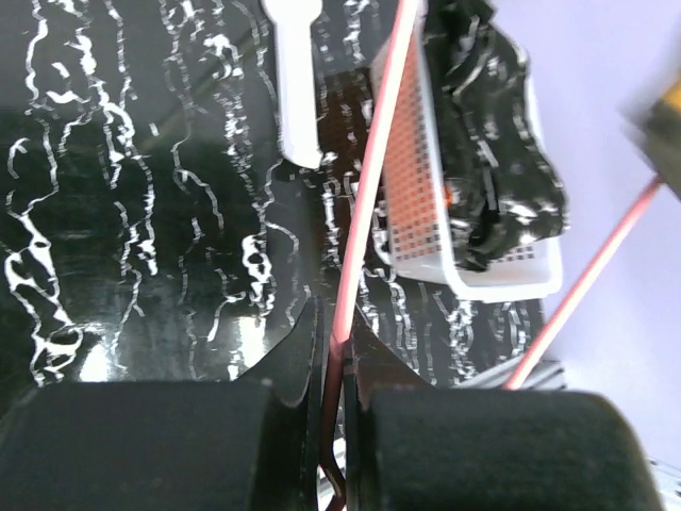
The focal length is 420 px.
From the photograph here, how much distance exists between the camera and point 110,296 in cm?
28.9

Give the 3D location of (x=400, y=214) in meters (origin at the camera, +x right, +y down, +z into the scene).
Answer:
(0.066, -0.050, 0.465)

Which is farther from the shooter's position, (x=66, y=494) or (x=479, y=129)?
(x=479, y=129)

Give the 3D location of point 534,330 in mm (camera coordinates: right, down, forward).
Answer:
(331, 122, 709)

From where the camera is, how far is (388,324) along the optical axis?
473mm

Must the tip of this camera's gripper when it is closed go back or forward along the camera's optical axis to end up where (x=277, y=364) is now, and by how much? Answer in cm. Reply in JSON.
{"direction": "back", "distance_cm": 6.1}

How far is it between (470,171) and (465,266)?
138 mm

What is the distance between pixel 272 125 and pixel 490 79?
0.263 metres

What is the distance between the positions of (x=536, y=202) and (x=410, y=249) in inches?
7.41

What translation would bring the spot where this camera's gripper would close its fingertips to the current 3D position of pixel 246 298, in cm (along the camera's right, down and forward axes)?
(-8.1, 1.5, 21.0)

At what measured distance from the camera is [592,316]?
0.717m

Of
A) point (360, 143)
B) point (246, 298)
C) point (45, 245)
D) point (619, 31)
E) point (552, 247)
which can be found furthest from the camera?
point (619, 31)

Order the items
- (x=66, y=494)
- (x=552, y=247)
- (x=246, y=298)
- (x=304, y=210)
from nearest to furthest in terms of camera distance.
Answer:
(x=66, y=494) < (x=246, y=298) < (x=304, y=210) < (x=552, y=247)

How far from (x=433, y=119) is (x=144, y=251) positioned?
287 mm

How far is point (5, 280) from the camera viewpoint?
0.829ft

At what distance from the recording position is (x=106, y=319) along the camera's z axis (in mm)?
286

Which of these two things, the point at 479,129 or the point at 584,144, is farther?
the point at 584,144

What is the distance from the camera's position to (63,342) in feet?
0.876

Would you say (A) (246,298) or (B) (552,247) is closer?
(A) (246,298)

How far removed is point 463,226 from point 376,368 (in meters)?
0.337

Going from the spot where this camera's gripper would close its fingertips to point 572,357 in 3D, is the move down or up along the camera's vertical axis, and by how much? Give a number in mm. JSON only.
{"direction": "down", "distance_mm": 158}

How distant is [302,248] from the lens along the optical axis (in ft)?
1.341

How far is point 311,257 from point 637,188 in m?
0.570

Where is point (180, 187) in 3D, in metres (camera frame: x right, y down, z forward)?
(-0.131, -0.058, 0.336)

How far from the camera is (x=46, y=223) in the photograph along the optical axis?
271 mm

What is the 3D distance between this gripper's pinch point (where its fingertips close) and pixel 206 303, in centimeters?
21.6

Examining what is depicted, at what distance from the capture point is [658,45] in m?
0.628
